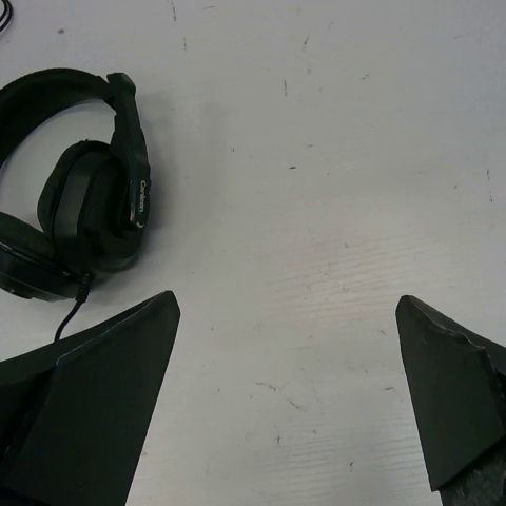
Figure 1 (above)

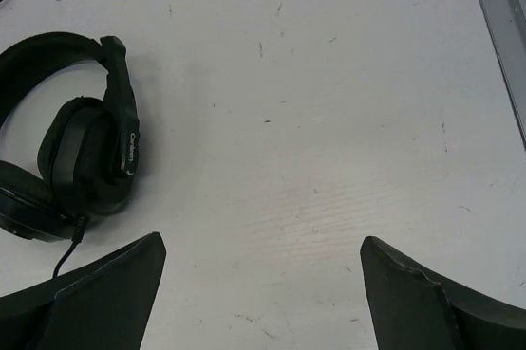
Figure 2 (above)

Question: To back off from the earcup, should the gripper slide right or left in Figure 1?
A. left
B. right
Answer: B

